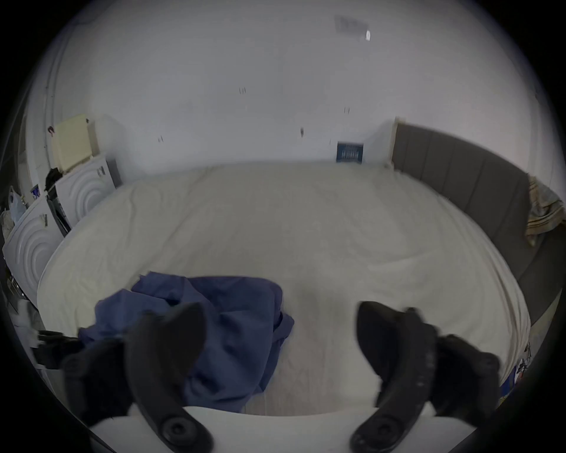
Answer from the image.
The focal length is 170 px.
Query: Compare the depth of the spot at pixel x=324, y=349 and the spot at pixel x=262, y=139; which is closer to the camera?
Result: spot at pixel x=324, y=349
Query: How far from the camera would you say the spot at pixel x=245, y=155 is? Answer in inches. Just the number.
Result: 38.3
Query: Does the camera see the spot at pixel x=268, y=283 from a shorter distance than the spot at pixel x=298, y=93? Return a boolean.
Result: true
